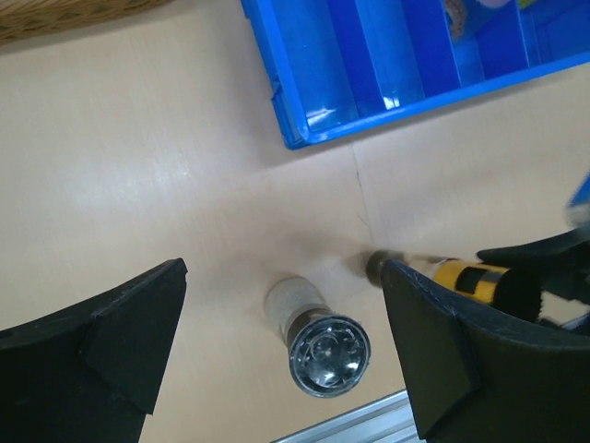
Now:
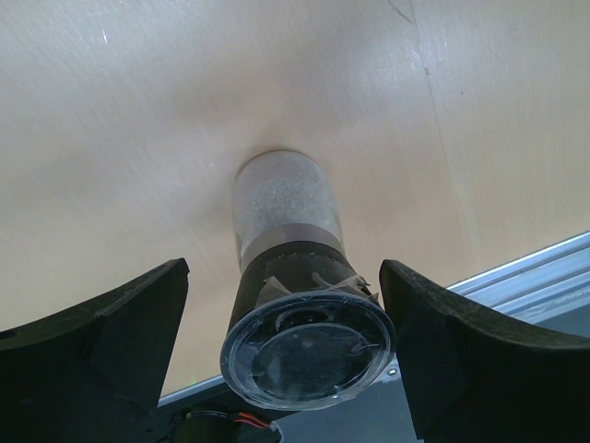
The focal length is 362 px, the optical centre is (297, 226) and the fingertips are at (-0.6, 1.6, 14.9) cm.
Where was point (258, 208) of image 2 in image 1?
[289, 302]
